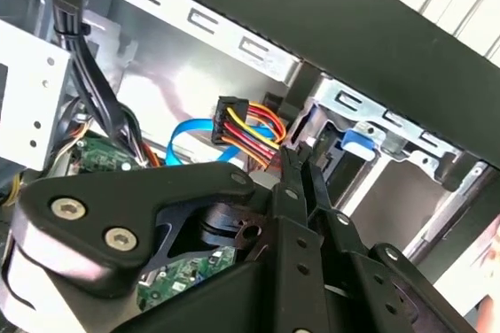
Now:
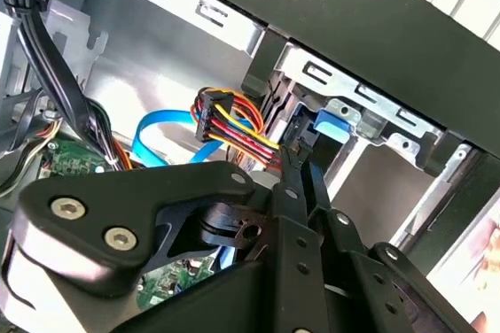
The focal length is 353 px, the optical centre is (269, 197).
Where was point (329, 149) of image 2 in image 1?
[354, 164]
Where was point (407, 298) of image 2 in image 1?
on the gripper
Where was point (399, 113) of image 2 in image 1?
[422, 136]
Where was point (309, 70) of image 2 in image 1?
[341, 98]
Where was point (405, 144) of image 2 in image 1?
[425, 160]
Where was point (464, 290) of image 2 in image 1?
[470, 277]
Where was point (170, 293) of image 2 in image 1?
[191, 280]
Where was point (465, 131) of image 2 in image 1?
[482, 153]
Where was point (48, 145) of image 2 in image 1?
[77, 143]
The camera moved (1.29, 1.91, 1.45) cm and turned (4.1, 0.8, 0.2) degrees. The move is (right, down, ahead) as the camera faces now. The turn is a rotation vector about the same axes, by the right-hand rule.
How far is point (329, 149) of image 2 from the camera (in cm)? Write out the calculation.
In image 1: (354, 164)
Lens distortion: small
With the camera's turn undone = (354, 164) rotated by (-4.1, -0.8, -0.2) degrees = (348, 189)
Parallax in y = 189 - 149 = 40 px
Pixels from centre = 189 - 197 = -8 px
Depth = (focal length * move down - pixels from centre * move ahead) / parallax = (353 * 1.91 - (-8) * 1.45) / 40 = (674.23 - (-11.6)) / 40 = 685.83 / 40 = 17.1 cm
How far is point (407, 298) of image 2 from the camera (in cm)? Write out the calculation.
In image 1: it moves with the camera, so can't triangulate
Estimated depth ~ 10.7 cm
